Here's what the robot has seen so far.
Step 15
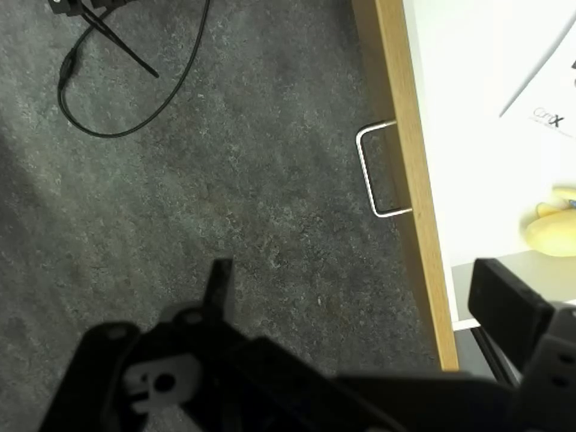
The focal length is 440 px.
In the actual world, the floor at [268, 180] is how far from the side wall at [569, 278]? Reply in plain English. About 98 centimeters apart.
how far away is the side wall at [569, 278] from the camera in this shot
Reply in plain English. 46 centimeters or so.
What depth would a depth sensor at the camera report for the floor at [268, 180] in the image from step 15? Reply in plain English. The camera is 137 centimeters from the floor at [268, 180] in the image from step 15.
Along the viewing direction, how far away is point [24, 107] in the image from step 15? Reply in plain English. That's 127 centimeters.
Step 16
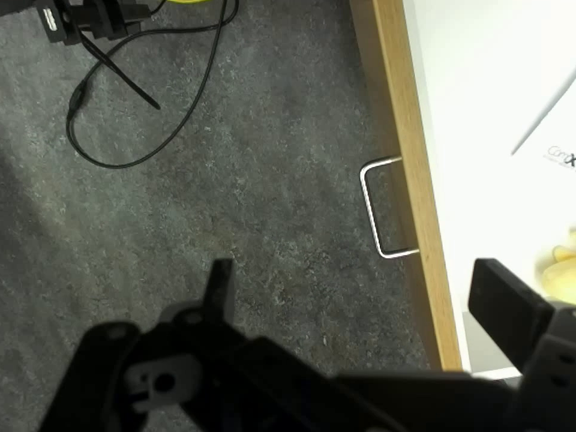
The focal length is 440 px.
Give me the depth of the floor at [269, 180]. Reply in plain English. It's 130 centimeters away.
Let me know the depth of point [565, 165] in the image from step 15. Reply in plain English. Roughly 48 centimeters.
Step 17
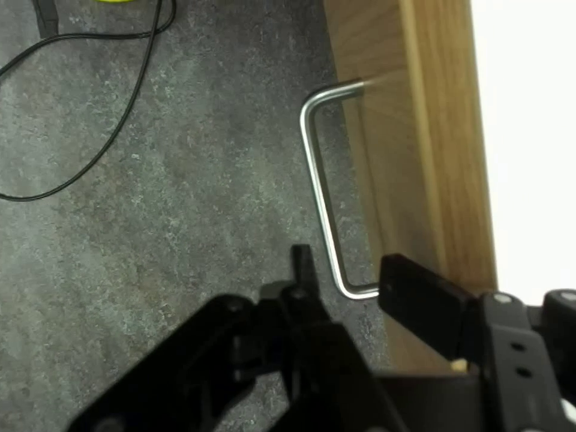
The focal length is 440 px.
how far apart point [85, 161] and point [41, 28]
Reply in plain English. Roughly 29 centimeters in a straight line.
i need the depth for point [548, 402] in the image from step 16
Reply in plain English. Around 8 centimeters.
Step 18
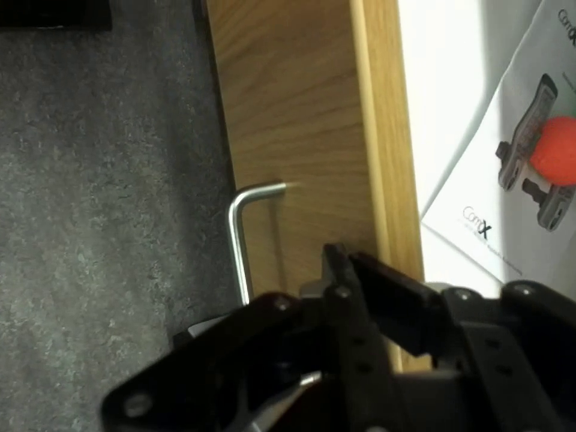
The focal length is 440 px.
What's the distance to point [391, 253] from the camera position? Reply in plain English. Approximately 14 centimeters.
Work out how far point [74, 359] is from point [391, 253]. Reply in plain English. Roughly 96 centimeters.
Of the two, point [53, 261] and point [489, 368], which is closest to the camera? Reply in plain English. That's point [489, 368].
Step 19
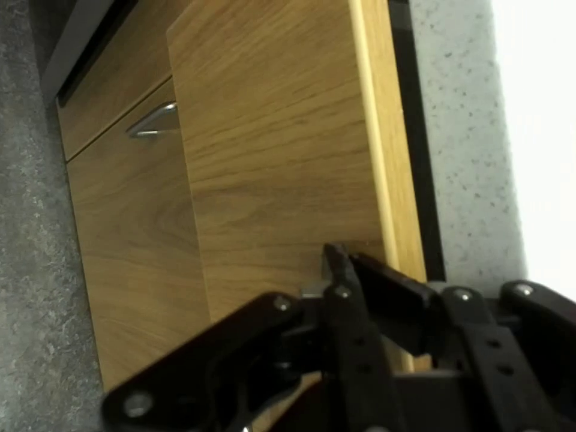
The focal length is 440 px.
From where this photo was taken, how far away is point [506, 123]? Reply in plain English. Depth: 14 centimeters.
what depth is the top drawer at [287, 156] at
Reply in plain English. Its depth is about 18 centimeters.
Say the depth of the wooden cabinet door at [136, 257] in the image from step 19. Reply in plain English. About 54 centimeters from the camera.
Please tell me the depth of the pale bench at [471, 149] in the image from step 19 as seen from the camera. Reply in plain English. Depth: 15 centimeters.
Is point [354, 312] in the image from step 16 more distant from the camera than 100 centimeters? Yes.
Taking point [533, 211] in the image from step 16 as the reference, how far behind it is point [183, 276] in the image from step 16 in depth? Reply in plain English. Looks like 103 centimeters.
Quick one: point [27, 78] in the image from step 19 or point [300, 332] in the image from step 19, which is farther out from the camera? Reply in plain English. Looks like point [27, 78] in the image from step 19.
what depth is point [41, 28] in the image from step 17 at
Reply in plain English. 91 centimeters from the camera.
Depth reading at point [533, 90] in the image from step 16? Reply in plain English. Roughly 41 centimeters.
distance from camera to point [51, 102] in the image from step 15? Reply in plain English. That's 126 centimeters.
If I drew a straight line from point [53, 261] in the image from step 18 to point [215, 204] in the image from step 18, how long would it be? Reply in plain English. Roughly 37 centimeters.
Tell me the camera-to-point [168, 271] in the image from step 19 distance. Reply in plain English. Its depth is about 45 centimeters.
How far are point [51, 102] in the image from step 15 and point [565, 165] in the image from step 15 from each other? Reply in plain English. Close to 129 centimeters.
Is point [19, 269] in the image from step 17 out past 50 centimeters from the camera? Yes.
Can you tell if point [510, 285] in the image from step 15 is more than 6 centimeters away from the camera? Yes.
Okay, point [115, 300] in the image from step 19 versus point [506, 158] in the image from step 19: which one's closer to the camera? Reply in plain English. The nearer one is point [506, 158] in the image from step 19.
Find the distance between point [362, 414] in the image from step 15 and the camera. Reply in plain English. 8 centimeters.
